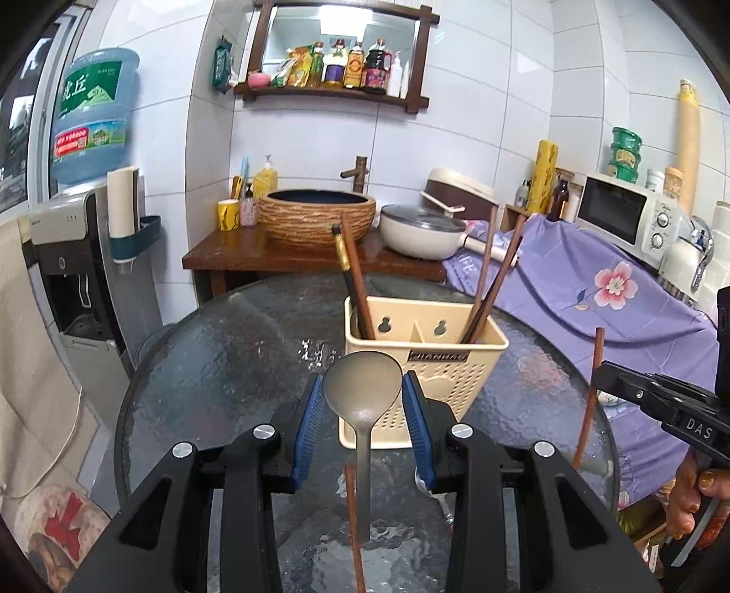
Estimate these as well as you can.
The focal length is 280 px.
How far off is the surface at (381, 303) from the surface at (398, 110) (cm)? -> Looks like 105.9cm.
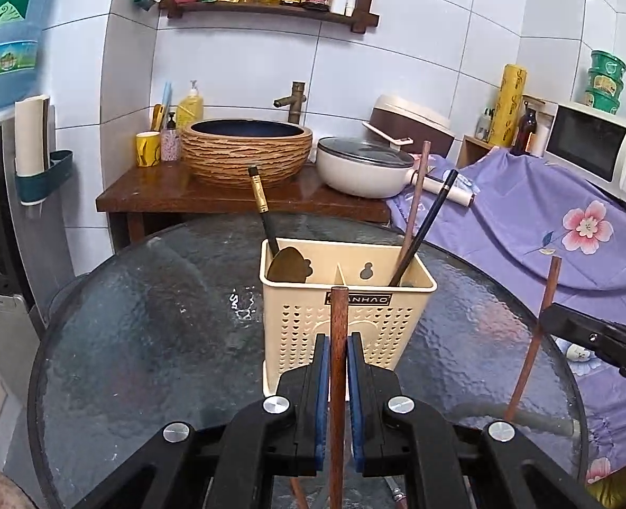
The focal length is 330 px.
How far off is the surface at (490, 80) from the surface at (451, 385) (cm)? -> Looks like 134.5cm.
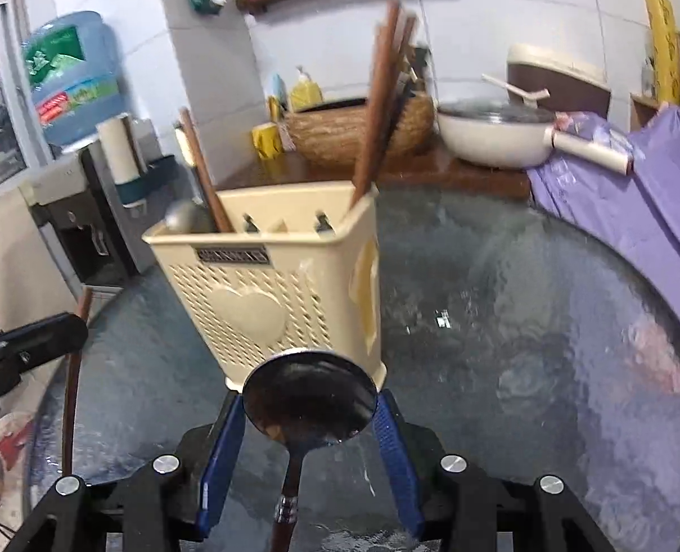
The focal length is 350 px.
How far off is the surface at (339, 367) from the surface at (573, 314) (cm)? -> Looks like 30.3cm.
